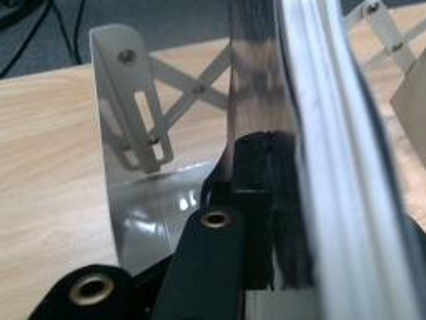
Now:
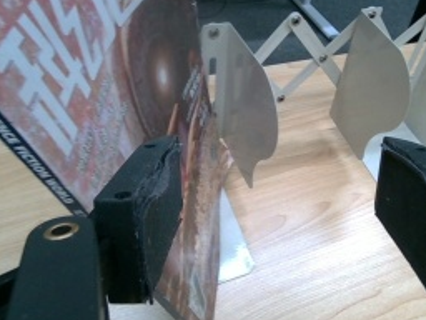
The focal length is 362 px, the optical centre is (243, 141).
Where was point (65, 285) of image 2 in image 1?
on the gripper
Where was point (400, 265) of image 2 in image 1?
out of view
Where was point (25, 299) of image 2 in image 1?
on the gripper
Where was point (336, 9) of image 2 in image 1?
out of view
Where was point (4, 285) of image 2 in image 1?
on the gripper
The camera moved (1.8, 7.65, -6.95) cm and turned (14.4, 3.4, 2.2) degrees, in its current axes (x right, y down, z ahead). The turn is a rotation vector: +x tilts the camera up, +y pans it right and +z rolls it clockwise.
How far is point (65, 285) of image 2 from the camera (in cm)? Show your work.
Same point in image 1: it moves with the camera, so can't triangulate
Depth: about 5.3 cm
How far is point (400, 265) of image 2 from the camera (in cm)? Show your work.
Same point in image 1: out of view, so can't triangulate
Depth: about 32.5 cm
